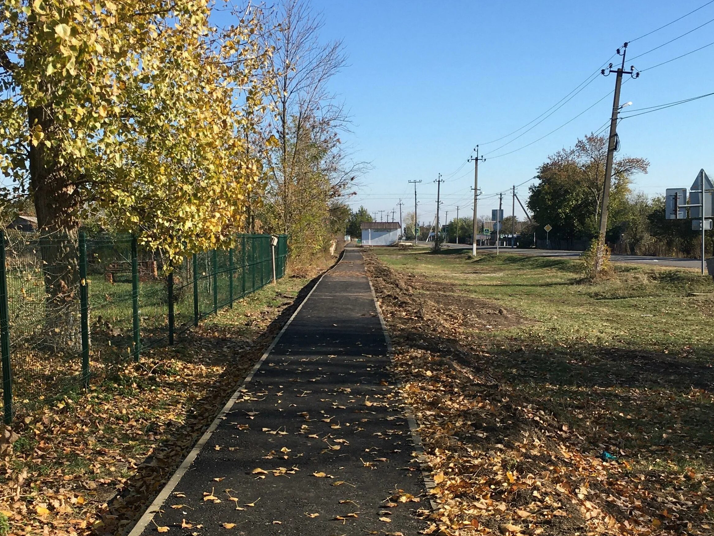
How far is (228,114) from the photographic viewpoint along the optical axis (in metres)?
9.68

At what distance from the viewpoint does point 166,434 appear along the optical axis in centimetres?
693

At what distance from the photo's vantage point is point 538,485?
201 inches

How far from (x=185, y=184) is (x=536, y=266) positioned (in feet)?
105

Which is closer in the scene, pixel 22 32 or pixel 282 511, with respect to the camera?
pixel 282 511

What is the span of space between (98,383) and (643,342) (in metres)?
10.4

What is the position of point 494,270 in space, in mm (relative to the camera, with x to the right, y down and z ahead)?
(8178, 150, 38427)

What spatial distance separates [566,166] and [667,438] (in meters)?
62.5

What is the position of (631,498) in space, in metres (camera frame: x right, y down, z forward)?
(2.40, 2.02, 5.75)

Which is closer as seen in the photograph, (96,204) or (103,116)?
(103,116)

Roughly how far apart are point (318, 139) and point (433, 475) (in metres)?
29.3

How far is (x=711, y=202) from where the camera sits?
20.2 m

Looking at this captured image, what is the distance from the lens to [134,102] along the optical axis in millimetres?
8208

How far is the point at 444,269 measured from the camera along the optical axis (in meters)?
41.0

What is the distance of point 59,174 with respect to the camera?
8.82 meters

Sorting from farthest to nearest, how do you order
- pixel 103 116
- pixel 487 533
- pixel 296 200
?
pixel 296 200, pixel 103 116, pixel 487 533

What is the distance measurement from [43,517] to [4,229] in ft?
10.8

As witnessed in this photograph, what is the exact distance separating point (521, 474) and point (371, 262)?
40.7 metres

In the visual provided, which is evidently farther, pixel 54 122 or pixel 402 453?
pixel 54 122

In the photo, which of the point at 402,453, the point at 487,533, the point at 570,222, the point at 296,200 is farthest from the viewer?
the point at 570,222

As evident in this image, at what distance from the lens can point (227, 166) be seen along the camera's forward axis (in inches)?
383

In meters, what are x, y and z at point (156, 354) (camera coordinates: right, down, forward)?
(-3.37, 1.45, 10.40)

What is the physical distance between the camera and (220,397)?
8.45 metres
